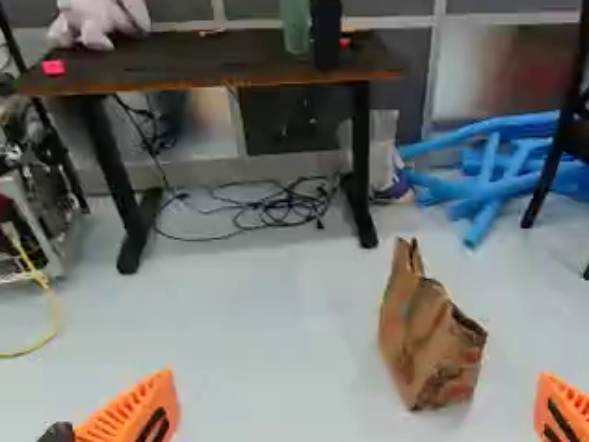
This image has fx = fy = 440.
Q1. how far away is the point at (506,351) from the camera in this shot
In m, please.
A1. The point at (506,351) sits 1.203 m from the camera.

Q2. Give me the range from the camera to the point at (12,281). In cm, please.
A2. The point at (12,281) has a depth from the camera of 155.8 cm.

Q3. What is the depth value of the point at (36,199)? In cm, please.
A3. Seen from the camera, the point at (36,199) lies at a depth of 156.1 cm.

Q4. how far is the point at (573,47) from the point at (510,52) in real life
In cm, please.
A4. The direct distance between the point at (510,52) and the point at (573,47) works out to 30.0 cm.

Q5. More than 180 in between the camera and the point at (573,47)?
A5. No.

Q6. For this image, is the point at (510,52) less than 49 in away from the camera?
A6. No.

